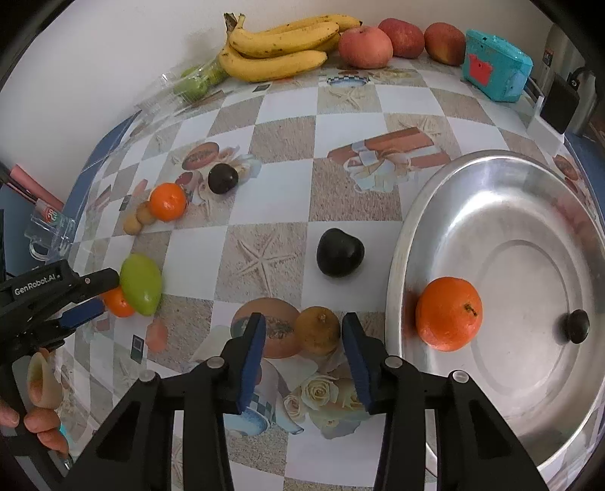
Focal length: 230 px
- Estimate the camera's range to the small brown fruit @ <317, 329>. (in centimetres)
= 11.7
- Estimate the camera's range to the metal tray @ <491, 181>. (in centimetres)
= 12.2
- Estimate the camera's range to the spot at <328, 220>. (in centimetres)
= 16.2
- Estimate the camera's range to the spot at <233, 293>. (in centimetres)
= 16.1
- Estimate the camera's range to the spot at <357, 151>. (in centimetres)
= 17.6
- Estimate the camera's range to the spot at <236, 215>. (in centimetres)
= 18.4
